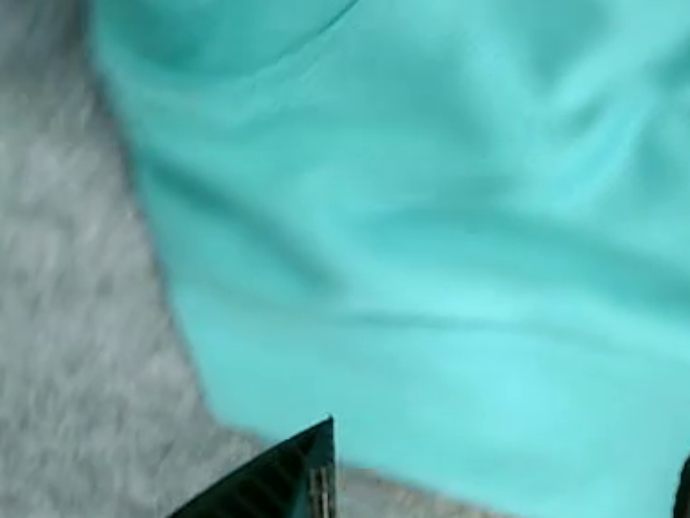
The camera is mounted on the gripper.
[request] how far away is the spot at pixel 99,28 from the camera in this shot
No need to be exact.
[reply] 15 centimetres
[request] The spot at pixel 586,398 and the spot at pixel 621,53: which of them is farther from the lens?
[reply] The spot at pixel 586,398
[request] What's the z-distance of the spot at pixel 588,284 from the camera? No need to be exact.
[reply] 17 centimetres
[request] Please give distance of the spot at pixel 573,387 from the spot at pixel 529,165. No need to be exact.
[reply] 5 centimetres
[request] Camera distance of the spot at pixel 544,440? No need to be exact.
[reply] 18 centimetres
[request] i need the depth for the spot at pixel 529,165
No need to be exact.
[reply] 16 centimetres
